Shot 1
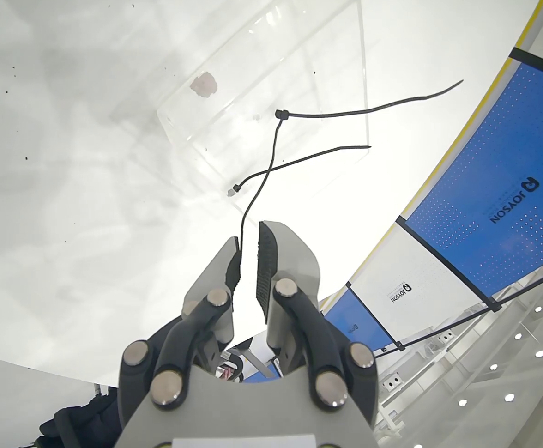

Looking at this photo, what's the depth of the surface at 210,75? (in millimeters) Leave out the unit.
112
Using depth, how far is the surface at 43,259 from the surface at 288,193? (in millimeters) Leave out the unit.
194
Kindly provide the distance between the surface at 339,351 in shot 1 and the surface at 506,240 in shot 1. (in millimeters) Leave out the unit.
2260
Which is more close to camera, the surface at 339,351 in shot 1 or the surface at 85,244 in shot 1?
surface at 339,351 in shot 1
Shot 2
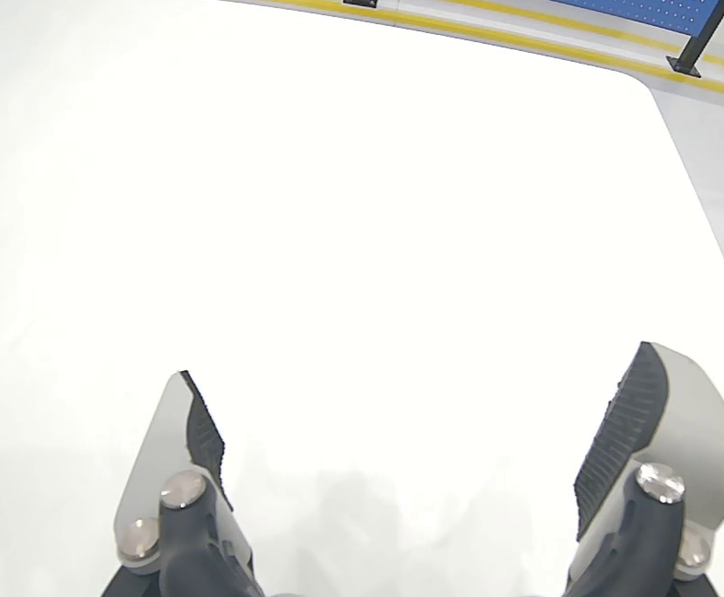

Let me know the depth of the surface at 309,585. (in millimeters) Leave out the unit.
169
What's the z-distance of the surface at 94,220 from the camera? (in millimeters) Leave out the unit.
271
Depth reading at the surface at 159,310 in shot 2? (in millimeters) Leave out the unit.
239
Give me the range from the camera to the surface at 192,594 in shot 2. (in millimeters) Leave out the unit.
70
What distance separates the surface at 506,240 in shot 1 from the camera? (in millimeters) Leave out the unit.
1603
